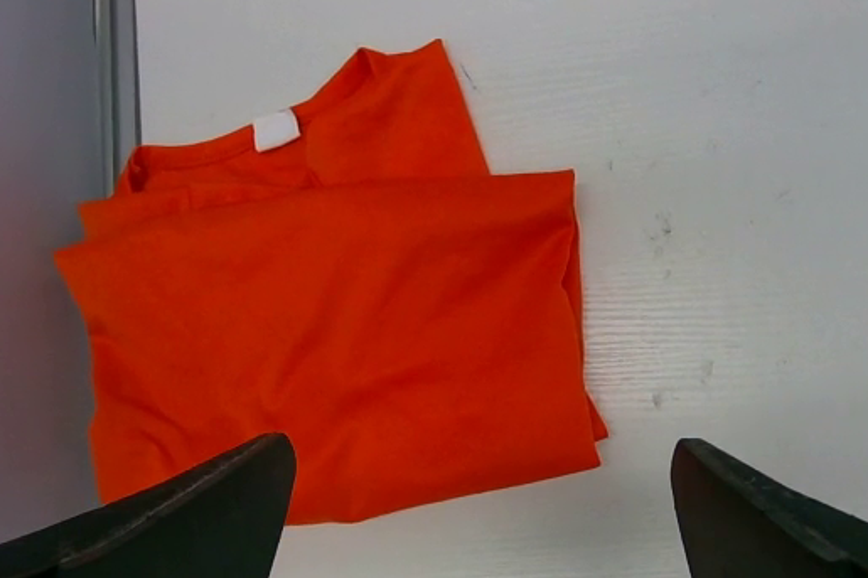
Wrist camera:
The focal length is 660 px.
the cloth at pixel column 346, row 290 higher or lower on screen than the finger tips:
higher
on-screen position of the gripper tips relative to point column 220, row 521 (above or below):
above
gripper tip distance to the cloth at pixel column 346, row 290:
195 millimetres
